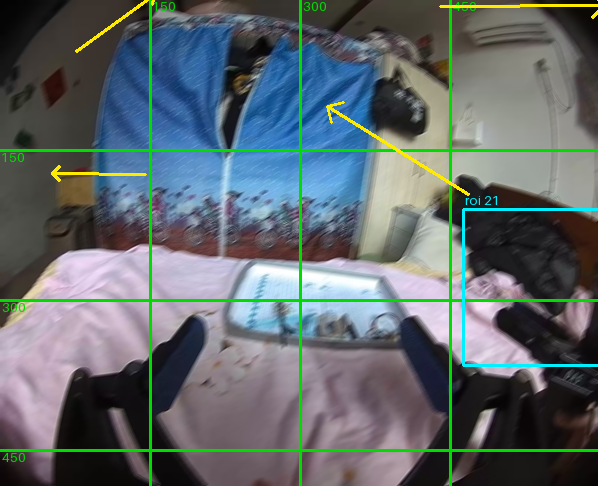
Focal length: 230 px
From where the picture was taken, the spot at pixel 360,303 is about 0.51 m away.
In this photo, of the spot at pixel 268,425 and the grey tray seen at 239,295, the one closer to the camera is the spot at pixel 268,425.
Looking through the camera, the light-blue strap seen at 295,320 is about 0.40 m away.
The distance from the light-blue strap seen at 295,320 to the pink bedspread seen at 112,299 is 0.35 m.
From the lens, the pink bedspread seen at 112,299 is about 0.30 m away.
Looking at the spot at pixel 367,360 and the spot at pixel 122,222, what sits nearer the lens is the spot at pixel 367,360.
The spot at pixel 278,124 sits 1.01 m from the camera.
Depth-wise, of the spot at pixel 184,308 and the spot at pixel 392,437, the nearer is the spot at pixel 392,437.
